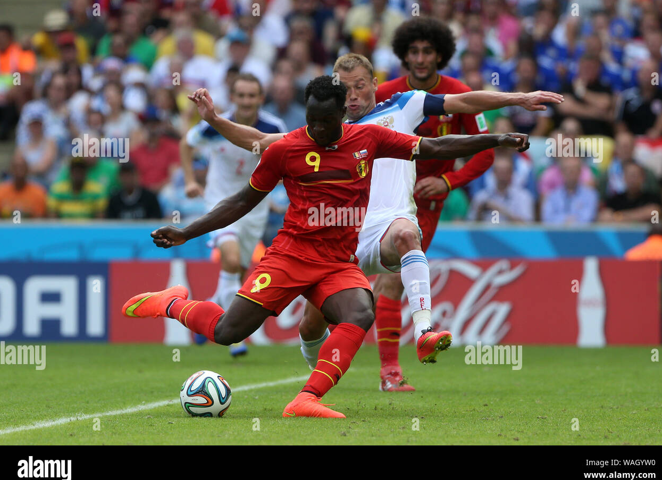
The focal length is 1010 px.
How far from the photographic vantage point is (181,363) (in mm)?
10247

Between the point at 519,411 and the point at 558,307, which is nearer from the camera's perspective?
the point at 519,411

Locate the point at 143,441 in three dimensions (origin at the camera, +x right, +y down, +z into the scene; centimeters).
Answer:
(-95, 103, 513)

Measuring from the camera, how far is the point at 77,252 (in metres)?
13.6

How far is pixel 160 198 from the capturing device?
1460cm

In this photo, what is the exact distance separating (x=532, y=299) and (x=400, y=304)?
467 centimetres

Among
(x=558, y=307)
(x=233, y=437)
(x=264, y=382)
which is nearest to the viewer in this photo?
(x=233, y=437)

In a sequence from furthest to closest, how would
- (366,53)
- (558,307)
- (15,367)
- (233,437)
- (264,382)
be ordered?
(366,53)
(558,307)
(15,367)
(264,382)
(233,437)

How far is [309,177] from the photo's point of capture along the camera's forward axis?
21.1ft

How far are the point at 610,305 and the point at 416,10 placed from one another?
257 inches

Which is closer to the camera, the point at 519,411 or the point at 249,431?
the point at 249,431

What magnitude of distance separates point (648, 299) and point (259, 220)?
5.01 meters

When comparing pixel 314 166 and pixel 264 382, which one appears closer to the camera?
pixel 314 166

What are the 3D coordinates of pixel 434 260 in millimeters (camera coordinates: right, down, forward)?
(1304, 261, 12672)

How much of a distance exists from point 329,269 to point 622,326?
277 inches

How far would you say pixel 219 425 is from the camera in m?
5.84

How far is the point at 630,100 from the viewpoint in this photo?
14958 mm

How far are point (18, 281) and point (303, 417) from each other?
7580mm

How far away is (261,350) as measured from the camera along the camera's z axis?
38.9ft

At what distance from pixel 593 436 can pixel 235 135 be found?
129 inches

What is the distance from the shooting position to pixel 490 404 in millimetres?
7085

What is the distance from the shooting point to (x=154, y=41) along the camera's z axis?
690 inches
